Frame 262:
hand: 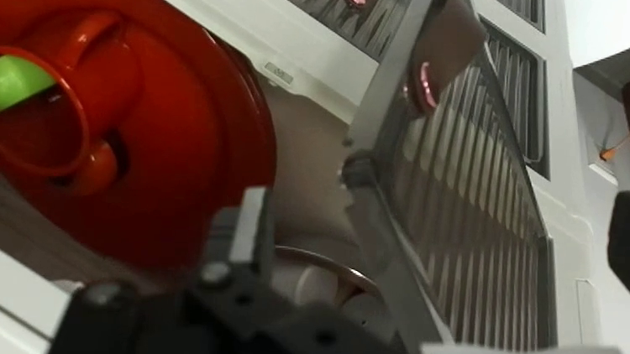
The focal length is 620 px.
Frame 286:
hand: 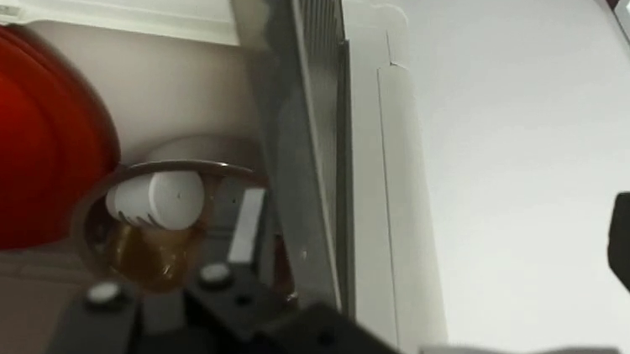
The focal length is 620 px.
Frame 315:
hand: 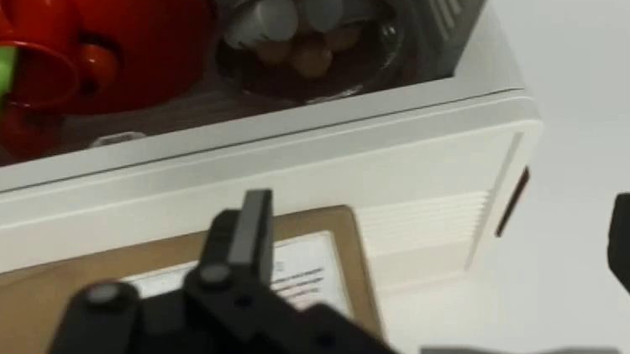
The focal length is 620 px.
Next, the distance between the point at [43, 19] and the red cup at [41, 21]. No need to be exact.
2 millimetres
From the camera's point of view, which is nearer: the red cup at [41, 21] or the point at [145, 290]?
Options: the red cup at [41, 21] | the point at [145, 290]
the point at [145, 290]
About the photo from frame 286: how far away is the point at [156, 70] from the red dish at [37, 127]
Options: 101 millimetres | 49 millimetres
101 millimetres
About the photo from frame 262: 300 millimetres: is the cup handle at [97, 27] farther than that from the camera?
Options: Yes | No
Yes
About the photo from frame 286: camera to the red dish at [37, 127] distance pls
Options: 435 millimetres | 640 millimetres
435 millimetres
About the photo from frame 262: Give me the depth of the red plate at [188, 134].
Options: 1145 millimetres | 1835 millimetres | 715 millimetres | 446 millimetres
446 millimetres
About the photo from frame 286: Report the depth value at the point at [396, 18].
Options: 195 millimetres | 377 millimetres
377 millimetres
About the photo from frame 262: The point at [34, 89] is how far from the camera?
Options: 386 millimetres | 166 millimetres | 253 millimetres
386 millimetres
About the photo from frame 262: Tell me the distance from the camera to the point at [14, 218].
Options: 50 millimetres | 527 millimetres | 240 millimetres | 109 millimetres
527 millimetres
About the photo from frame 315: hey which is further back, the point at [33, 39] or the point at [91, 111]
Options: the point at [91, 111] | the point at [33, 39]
the point at [91, 111]
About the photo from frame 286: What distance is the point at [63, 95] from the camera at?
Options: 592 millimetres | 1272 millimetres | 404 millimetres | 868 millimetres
404 millimetres
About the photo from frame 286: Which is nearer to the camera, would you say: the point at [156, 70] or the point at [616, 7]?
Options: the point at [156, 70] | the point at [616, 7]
the point at [156, 70]
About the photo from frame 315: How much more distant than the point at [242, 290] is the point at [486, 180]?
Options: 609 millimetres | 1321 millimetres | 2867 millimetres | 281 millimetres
281 millimetres
